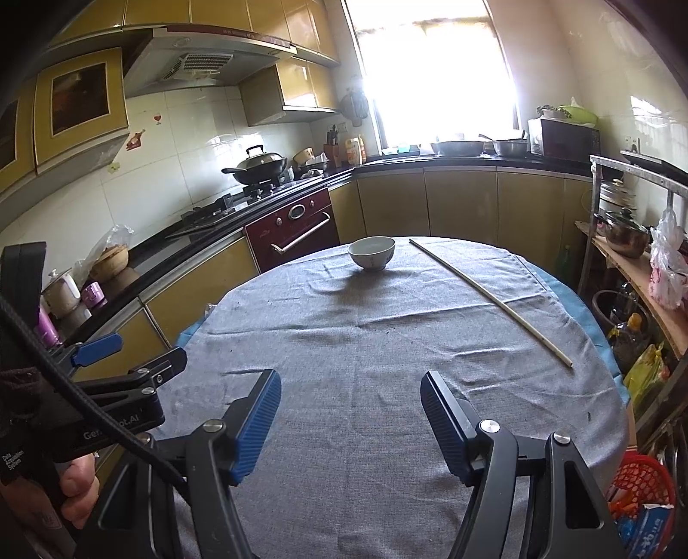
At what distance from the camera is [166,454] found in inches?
2.60

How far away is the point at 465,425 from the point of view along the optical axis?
0.269 ft

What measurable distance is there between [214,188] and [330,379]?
1338 millimetres

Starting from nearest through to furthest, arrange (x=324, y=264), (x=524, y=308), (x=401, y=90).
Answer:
(x=524, y=308), (x=324, y=264), (x=401, y=90)

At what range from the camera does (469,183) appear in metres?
1.238

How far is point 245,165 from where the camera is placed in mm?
1131

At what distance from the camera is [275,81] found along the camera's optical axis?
1.090m

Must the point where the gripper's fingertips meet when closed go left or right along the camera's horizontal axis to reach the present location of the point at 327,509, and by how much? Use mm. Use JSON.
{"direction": "left", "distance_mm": 23}

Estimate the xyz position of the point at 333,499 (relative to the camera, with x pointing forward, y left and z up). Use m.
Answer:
(0.221, 0.015, -0.204)

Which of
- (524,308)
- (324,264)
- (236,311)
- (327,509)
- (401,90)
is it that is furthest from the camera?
(401,90)

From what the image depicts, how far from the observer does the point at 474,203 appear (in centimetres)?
128.6

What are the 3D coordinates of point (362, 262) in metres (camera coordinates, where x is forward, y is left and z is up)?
(0.599, -0.032, 0.094)

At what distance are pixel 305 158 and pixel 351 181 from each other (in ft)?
1.723

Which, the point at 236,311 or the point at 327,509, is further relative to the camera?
the point at 236,311

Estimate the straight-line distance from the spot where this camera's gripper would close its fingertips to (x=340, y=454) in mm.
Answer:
193

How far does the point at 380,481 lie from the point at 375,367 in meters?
0.171

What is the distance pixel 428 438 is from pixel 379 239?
502 mm

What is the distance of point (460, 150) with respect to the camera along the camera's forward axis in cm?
125.9

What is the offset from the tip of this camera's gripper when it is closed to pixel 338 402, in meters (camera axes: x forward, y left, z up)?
(0.203, 0.014, -0.094)

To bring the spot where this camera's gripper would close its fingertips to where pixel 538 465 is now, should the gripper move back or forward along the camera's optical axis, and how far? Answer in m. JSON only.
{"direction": "back", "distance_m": 0.068}

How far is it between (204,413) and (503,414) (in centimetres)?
42.2

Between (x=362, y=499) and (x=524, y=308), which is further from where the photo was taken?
(x=524, y=308)

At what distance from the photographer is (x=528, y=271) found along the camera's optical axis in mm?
492

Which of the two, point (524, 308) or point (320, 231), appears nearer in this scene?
point (524, 308)

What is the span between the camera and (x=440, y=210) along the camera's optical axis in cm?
139.4

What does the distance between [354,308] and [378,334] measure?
9.6 cm

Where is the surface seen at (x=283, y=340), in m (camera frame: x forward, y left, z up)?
(0.468, 0.118, -0.067)
